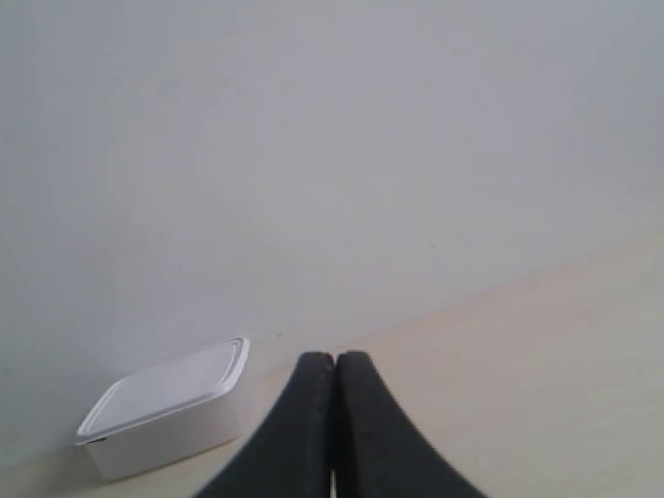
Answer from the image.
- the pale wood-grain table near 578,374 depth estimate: 53.0 cm
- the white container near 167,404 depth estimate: 63.5 cm
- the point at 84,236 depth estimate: 67.4 cm
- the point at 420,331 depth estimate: 71.3 cm
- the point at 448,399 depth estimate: 56.8 cm
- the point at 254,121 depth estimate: 63.6 cm
